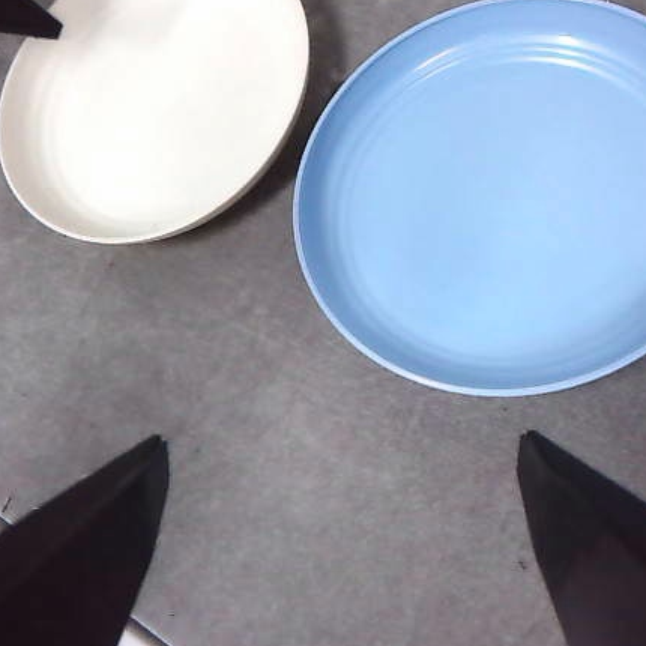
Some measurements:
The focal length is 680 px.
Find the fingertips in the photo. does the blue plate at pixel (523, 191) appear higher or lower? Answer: higher
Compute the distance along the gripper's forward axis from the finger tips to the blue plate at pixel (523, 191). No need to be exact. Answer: 9 inches
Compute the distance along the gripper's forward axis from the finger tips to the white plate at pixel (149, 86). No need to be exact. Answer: 13 inches
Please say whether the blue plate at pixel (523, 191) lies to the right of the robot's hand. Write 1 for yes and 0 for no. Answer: 1
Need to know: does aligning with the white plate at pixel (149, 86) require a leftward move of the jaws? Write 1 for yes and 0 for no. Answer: 1
